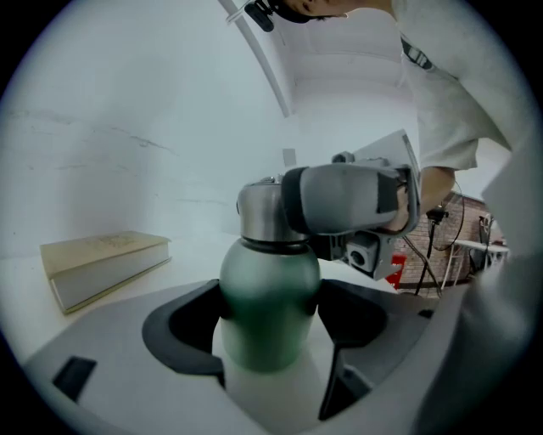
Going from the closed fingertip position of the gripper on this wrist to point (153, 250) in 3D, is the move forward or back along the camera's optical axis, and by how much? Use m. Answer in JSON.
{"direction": "forward", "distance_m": 0.069}

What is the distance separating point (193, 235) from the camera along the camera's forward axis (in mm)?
447

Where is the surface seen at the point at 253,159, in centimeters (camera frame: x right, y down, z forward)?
(-13.2, -40.6, 84.1)

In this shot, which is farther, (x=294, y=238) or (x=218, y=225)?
(x=218, y=225)

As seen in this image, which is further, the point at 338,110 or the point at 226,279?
the point at 338,110

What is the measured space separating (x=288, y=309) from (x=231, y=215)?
0.64 metres

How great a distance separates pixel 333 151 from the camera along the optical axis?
4.763ft

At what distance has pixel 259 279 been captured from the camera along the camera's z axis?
78mm

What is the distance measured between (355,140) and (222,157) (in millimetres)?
1707

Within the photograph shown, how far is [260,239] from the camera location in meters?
0.09

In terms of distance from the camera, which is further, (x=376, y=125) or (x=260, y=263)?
(x=376, y=125)

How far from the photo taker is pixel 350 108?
1.35 m

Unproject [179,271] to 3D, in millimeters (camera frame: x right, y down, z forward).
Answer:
(-176, 102, 202)

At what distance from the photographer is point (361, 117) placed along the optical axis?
1306mm

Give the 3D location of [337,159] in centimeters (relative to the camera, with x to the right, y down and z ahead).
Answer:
(8.1, -7.2, 14.1)

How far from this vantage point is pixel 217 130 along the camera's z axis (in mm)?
498

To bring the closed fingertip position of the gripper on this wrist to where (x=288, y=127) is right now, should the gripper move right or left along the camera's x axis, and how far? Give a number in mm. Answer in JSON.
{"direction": "right", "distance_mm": 223}

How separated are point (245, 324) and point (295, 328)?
1.54 inches

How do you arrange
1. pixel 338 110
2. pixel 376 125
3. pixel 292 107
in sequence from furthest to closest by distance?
pixel 292 107, pixel 338 110, pixel 376 125

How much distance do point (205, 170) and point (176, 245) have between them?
31.6cm

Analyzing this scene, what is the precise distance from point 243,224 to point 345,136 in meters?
1.96

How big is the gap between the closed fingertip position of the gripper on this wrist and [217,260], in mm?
229

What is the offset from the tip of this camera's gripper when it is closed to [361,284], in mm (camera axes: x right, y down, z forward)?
(176, 84, 106)

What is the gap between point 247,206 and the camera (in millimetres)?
88

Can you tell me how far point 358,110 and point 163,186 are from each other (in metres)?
2.38

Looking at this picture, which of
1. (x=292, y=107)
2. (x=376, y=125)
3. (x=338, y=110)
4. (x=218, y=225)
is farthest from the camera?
(x=292, y=107)

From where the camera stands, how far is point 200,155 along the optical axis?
0.44m
